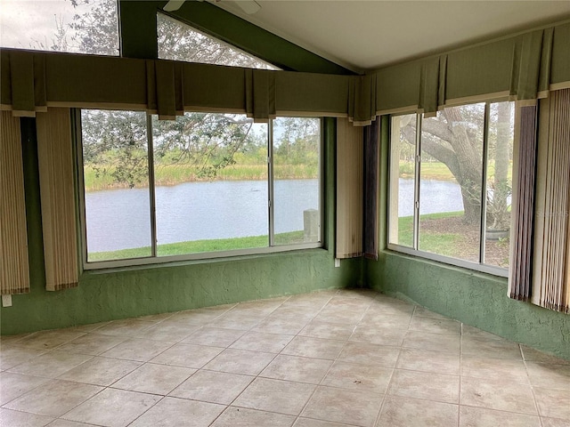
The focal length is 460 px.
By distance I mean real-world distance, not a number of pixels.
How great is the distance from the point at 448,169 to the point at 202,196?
266 cm

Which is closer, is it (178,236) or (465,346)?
(465,346)

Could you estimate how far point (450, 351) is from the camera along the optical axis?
3873 mm

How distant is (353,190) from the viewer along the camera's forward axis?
5711 mm

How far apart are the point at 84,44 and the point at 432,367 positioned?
14.1ft

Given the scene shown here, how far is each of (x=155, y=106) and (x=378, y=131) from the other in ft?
8.43

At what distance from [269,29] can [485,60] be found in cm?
235

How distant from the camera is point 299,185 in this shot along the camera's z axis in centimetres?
563

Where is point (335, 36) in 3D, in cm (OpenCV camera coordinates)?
(53, -188, 487)

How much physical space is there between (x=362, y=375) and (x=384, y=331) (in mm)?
980

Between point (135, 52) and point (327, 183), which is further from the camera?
point (327, 183)

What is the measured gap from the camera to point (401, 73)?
4965 mm

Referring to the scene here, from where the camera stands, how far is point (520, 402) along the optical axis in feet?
10.00

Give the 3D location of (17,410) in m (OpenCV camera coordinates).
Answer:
(-1.75, 1.29, 3.00)

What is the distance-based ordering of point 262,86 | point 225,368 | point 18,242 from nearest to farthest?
point 225,368 → point 18,242 → point 262,86

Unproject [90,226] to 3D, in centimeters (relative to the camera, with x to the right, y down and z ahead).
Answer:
(-198, 13, 466)

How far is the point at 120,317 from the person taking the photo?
4.73 m

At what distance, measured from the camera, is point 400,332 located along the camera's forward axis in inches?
171

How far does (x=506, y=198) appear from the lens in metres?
4.21

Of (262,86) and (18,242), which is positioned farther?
(262,86)

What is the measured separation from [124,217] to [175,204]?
543 mm

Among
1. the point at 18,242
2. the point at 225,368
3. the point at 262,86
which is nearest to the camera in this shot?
the point at 225,368

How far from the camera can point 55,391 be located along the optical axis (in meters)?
3.24
